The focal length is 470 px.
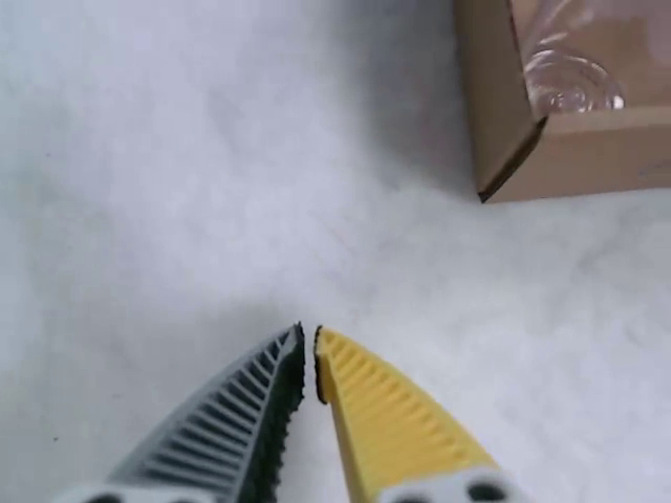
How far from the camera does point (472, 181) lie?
0.161 meters

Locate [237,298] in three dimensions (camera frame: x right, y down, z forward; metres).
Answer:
(-0.034, 0.015, 0.158)

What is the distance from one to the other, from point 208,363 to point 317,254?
51 millimetres

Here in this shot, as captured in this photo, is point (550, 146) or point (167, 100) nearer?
point (550, 146)

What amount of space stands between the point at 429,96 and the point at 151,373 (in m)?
0.135

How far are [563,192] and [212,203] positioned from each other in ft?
0.384

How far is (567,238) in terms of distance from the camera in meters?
0.155

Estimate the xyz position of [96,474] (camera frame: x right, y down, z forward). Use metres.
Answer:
(-0.077, 0.071, 0.152)

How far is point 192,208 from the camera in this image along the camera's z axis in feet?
0.543

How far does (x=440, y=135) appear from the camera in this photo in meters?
0.166

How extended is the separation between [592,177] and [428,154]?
5.2 centimetres

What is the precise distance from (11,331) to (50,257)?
28 millimetres

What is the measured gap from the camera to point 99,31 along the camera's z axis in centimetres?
18.0

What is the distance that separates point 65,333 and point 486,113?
153 mm

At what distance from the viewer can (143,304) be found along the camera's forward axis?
0.525ft

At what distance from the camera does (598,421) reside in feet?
0.477

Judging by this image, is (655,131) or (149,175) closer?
(655,131)

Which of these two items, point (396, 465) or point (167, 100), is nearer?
point (396, 465)

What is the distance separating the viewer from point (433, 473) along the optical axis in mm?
81

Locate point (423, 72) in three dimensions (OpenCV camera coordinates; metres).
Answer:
(0.031, -0.065, 0.171)

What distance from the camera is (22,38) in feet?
0.593
